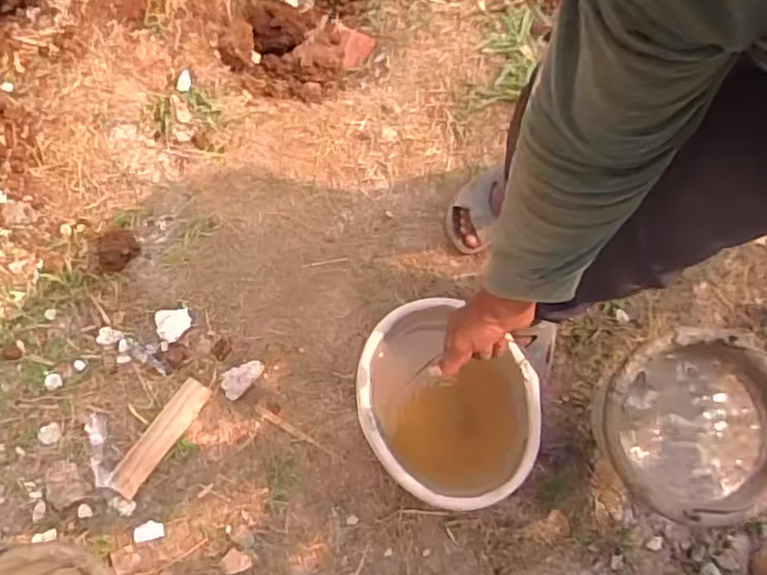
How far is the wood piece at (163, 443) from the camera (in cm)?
109.6
